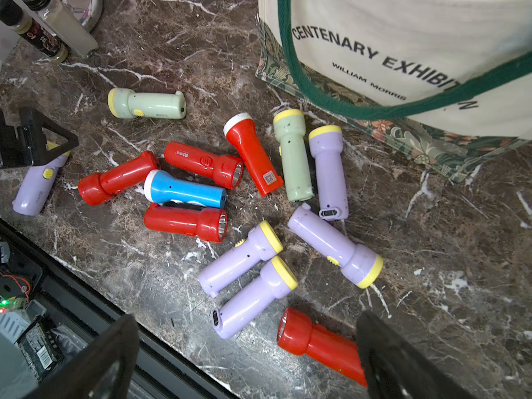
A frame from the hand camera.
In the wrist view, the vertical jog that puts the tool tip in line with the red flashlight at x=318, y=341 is 17.6 cm down.
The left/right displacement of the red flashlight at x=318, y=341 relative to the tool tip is 8.5 cm to the right.
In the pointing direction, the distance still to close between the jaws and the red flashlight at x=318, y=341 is 10.6 cm.
